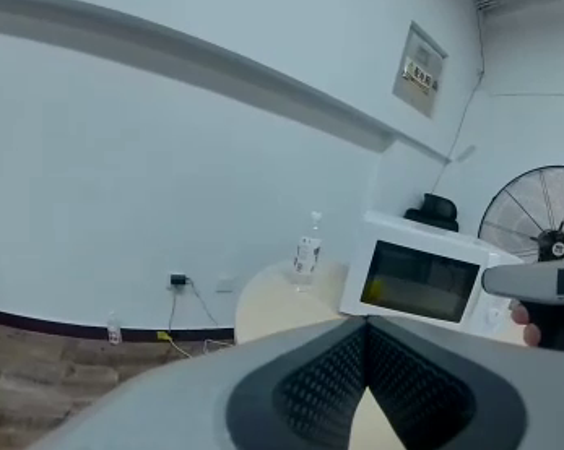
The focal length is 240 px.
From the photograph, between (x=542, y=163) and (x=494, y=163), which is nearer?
(x=542, y=163)

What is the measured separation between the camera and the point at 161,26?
807mm

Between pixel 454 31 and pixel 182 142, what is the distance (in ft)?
6.786

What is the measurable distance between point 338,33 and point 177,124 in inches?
35.53

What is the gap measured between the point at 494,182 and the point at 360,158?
1.068 meters

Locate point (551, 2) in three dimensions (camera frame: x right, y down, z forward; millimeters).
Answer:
(2022, -1838, 687)

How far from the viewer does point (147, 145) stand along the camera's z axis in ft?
3.467

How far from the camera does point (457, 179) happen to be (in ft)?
5.210

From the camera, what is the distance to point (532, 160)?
3.533ft

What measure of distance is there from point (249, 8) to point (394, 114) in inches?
38.60

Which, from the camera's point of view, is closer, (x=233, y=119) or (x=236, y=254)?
(x=233, y=119)

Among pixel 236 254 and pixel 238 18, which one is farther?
pixel 236 254

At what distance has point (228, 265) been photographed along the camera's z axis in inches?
53.37

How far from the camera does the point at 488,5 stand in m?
1.144

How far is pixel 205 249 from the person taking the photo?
1.287m

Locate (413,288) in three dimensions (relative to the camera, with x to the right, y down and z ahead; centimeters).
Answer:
(30.7, 16.2, 52.6)

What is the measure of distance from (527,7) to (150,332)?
3624 millimetres

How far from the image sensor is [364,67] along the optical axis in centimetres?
112.1

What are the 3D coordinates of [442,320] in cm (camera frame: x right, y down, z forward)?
(38.4, 25.6, 50.9)

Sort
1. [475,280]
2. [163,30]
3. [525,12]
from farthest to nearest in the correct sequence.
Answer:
[525,12] → [163,30] → [475,280]

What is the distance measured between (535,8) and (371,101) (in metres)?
1.897

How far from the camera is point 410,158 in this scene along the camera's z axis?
1500 mm

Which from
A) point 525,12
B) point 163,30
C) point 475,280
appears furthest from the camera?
point 525,12
